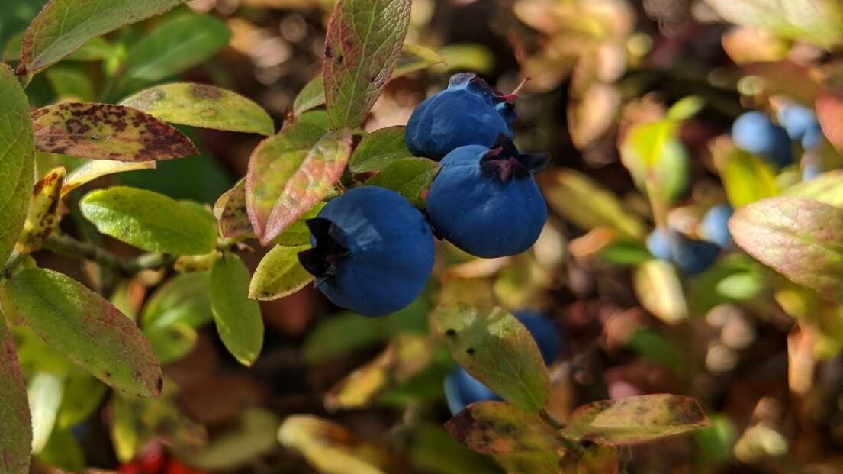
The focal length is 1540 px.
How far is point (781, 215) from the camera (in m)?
0.13
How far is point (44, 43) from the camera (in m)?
0.12
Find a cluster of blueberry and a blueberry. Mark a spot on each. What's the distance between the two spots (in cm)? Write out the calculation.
Cluster of blueberry: at (458, 204), depth ≈ 11.2 cm
Blueberry: at (370, 251), depth ≈ 11.1 cm
Gap in the image plane ≈ 0.7 cm
Depth gap = 11.2 - 11.1 = 0.1 cm
Total distance = √(gap in the image plane² + depth gap²) = √(0.7² + 0.1²) = 0.7 cm
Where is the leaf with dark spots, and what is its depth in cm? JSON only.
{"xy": [106, 133], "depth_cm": 11.9}
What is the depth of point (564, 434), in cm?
12.5
